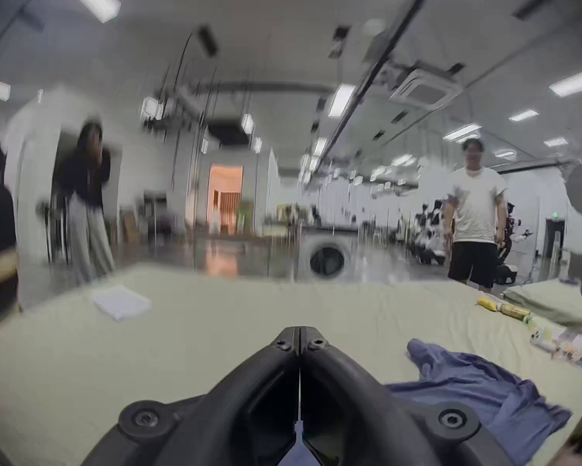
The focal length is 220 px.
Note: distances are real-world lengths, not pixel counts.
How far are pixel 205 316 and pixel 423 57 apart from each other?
6706mm

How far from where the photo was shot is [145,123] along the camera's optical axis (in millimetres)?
4919

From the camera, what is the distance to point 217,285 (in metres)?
0.947

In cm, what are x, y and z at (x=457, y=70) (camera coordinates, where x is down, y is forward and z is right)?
(-443.7, 370.7, 448.0)

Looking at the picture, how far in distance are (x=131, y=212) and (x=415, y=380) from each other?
597.1cm

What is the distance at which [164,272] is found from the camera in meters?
1.026

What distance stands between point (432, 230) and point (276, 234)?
14.228ft

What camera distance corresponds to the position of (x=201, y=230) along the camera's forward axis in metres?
1.885

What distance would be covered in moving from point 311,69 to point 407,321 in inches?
265.57

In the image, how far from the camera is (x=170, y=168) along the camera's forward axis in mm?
6042

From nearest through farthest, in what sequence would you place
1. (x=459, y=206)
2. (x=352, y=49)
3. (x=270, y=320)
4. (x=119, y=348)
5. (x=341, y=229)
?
(x=119, y=348), (x=270, y=320), (x=459, y=206), (x=341, y=229), (x=352, y=49)

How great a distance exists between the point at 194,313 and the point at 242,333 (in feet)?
0.616

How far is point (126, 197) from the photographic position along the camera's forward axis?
4462 mm

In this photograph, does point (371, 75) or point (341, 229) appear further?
point (371, 75)

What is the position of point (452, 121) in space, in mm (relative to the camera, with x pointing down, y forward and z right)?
(-4168, 6017, 5956)

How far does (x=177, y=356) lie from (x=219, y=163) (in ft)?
23.857

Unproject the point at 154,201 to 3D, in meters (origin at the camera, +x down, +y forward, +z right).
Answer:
(-0.837, 5.126, -3.647)

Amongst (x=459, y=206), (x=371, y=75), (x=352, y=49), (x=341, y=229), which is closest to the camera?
(x=459, y=206)

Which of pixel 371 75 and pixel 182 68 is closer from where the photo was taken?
pixel 371 75

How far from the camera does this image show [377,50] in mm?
4020

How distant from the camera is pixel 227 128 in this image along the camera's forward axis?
5.426 meters

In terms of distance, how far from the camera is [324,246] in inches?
84.00

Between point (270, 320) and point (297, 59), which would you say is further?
point (297, 59)
